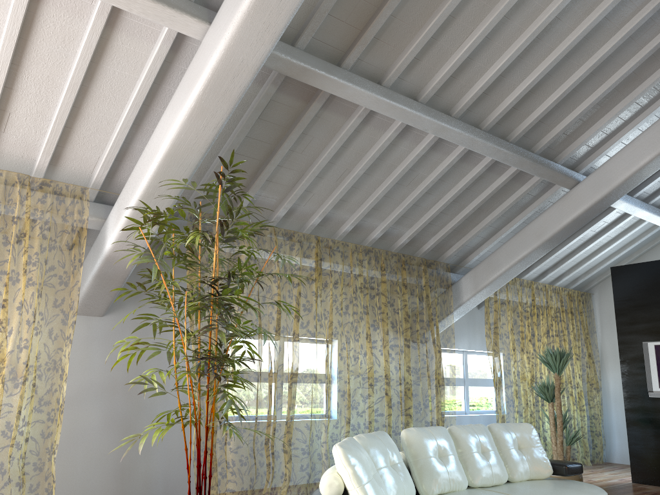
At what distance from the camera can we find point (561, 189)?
6.59 metres

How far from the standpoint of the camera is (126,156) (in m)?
4.59

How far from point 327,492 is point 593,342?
14863 mm

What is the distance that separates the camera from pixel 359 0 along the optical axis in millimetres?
4007

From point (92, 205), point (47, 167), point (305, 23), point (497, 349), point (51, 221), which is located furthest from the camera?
point (497, 349)

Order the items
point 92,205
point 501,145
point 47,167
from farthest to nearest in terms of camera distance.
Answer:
1. point 501,145
2. point 92,205
3. point 47,167

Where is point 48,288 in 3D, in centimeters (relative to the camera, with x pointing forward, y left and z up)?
(1006, 496, -72)

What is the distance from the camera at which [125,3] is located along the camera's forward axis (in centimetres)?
333

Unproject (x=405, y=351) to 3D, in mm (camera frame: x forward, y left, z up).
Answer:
(14971, -1967, -2726)

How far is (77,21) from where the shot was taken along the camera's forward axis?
3.60m

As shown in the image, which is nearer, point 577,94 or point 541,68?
point 541,68

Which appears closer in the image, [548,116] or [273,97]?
[273,97]

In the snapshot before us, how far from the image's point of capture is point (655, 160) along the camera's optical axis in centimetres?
564

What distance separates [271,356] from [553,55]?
7.02m

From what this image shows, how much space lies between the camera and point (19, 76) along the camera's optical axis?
12.5 feet

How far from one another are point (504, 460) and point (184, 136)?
3.27m

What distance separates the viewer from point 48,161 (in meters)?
4.34

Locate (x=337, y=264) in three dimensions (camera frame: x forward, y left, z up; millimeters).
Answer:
(10877, -141, -325)

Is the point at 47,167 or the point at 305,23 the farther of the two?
the point at 47,167

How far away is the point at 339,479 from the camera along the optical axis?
111 inches

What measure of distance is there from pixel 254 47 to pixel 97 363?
3.32 m

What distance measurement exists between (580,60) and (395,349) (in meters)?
7.19

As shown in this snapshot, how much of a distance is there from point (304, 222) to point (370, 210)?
0.72m
